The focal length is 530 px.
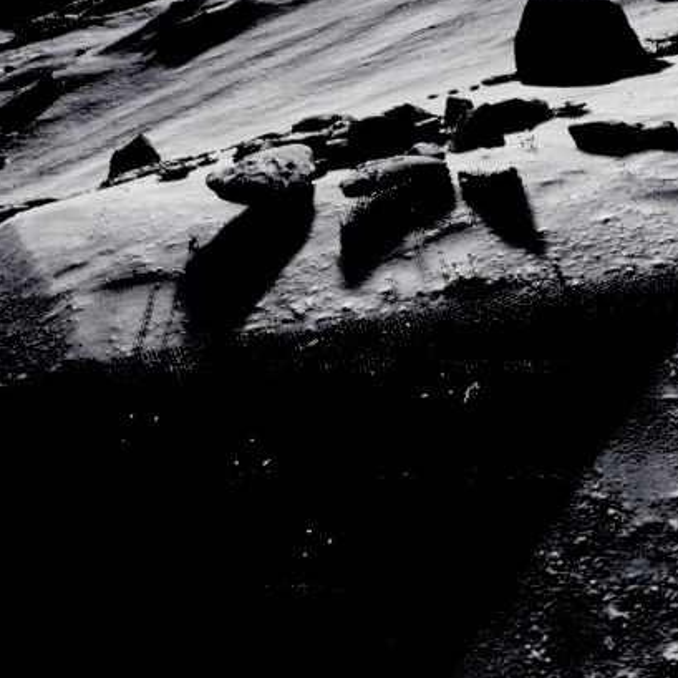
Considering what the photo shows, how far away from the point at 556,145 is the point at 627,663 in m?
5.72

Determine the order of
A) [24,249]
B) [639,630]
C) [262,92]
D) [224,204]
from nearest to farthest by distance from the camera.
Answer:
1. [639,630]
2. [224,204]
3. [24,249]
4. [262,92]

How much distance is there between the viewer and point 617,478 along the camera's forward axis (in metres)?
3.07

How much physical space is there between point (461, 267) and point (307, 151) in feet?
12.0

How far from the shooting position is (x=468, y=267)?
446 cm

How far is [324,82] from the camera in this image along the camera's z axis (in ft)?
159

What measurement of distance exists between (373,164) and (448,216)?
1.34m

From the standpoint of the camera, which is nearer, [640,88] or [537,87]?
[640,88]

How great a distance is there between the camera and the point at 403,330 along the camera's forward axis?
4.20 m

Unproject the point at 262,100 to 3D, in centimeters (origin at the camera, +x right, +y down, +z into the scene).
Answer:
(-761, -2443, 5244)

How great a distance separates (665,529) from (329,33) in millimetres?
84119

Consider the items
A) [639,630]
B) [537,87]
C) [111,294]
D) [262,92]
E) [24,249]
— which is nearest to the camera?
[639,630]

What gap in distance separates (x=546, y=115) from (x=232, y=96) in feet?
207

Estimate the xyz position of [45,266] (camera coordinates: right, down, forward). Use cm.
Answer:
(-375, -103, 742)

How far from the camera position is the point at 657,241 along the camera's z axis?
393 cm

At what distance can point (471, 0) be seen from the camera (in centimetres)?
5471

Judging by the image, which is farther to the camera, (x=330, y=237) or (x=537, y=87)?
(x=537, y=87)

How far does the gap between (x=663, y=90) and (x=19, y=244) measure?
10.7 metres

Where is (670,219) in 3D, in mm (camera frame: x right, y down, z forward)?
(2862, -1030, 4142)

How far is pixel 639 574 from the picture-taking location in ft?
9.04

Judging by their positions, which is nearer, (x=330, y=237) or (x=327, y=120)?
(x=330, y=237)

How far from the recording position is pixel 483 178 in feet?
19.2

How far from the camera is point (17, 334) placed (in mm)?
6425
